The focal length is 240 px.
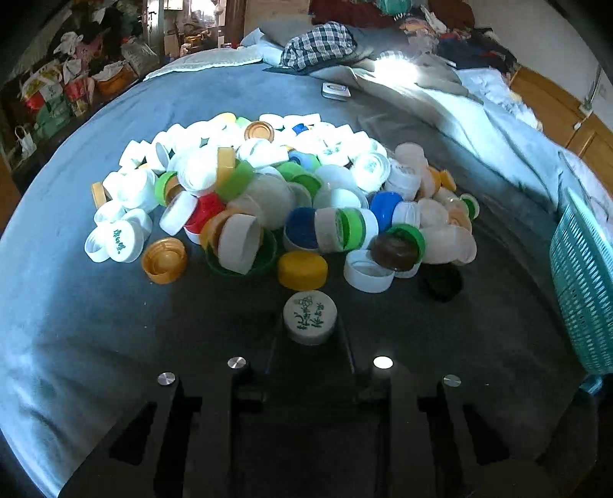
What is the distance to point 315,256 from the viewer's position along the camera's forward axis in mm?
142

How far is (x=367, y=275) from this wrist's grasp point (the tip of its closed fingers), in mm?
43

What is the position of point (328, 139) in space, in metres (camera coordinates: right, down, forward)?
(0.021, -0.118, 0.210)

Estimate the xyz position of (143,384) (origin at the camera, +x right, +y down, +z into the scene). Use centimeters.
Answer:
(-8.8, 6.7, 9.1)

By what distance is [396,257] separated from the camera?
0.454 feet

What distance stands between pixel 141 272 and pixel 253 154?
0.125m

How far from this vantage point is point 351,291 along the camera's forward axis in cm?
14.4

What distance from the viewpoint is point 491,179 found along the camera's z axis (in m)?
0.344

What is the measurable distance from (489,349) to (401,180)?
6.17 inches

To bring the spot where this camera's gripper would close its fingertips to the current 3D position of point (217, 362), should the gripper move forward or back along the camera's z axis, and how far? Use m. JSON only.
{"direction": "back", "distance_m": 0.023}

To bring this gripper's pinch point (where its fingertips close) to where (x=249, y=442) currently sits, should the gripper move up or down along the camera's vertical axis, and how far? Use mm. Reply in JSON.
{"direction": "down", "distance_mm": 53}

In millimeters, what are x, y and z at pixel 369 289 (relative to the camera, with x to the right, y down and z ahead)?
(37, 18, 137)

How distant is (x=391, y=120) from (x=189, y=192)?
40.1 cm

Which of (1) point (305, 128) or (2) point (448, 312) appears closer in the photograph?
(2) point (448, 312)

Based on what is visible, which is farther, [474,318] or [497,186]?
[497,186]

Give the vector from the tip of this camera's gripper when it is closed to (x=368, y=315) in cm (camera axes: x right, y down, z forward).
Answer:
(3.7, -0.1, 0.6)

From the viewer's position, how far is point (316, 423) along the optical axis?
9.6 centimetres

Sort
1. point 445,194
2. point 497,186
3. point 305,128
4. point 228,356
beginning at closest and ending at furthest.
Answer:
point 228,356 → point 445,194 → point 305,128 → point 497,186

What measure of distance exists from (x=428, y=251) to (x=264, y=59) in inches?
32.60

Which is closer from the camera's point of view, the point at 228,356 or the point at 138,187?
the point at 228,356

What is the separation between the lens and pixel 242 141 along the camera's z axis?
204 mm

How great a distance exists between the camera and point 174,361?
0.339 ft

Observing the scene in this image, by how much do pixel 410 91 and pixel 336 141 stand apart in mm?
463

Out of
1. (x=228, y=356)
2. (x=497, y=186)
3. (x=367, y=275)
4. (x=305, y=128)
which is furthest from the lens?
(x=497, y=186)

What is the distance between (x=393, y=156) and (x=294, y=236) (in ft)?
0.484

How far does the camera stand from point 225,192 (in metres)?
0.142

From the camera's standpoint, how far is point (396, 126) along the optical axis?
0.361 metres
